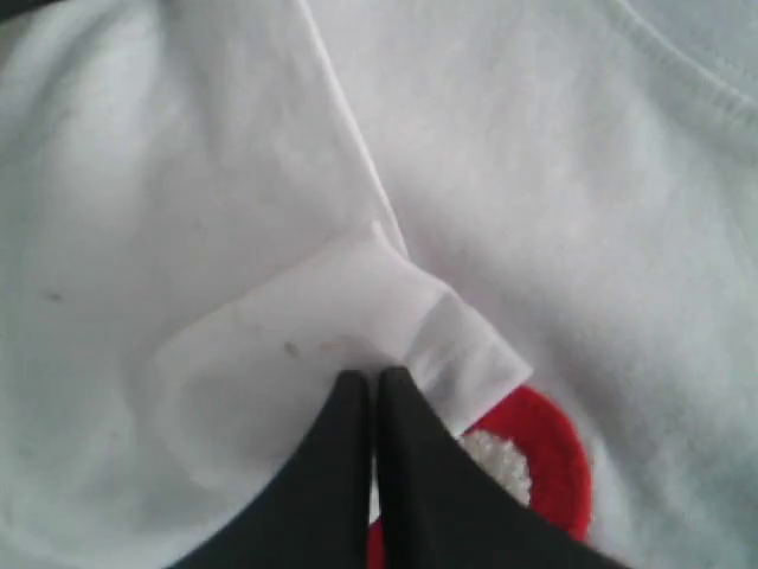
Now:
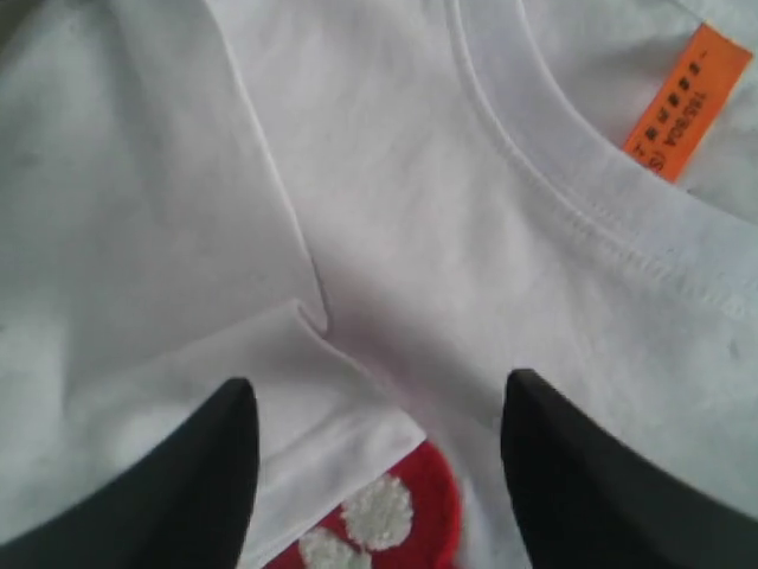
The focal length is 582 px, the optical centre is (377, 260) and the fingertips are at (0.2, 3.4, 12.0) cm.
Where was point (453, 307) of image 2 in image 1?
[564, 234]
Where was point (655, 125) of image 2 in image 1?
out of view
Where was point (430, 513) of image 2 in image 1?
[552, 483]
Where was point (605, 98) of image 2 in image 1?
out of view
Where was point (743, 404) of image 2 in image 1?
out of view
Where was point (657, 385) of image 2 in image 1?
out of view
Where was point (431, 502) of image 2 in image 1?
[553, 467]
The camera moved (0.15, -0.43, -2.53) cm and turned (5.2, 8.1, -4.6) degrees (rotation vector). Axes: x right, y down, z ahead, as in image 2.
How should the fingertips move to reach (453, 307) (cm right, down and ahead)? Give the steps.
Same point in image 1: (564, 234)
Lens distortion: small
Corrected for the turn = (564, 234) rotated by (-5.2, -8.1, 4.6) degrees = (476, 298)
Shift in x = 476 − 453 = 23 px
Pixels from centre = 476 − 377 = 99 px
Depth = (focal length × move right − pixels from centre × move ahead) / shift = (582 × 0.15 − 99 × (-2.53)) / 23 = (87.3 − (-250.47)) / 23 = 337.77 / 23 = 14.7 cm
Right of the camera = (x − centre x) × depth / focal length = (453 − 377) × 14.7 / 582 = 1.9 cm
Down from the camera = (y − centre y) × depth / focal length = (307 − 260) × 14.7 / 582 = 1.2 cm
Offset = (right, down, depth) − fingertips = (1.9, 1.2, 14.7) − (0.2, 3.4, 12.0) = (1.7, -2.2, 2.7) cm
If I closed now, would that point be between the fingertips? no
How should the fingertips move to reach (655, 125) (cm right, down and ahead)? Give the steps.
Same point in image 1: out of view, so can't triangulate
Depth by eye ≈ 14.0 cm
Right of the camera = (x − centre x) × depth / focal length = (655 − 377) × 14.0 / 582 = 6.7 cm
Down from the camera = (y − centre y) × depth / focal length = (125 − 260) × 14.0 / 582 = -3.2 cm
Offset = (right, down, depth) − fingertips = (6.7, -3.2, 14.0) − (0.2, 3.4, 12.0) = (6.5, -6.6, 2.0) cm
If I closed now, would that point be between the fingertips? no
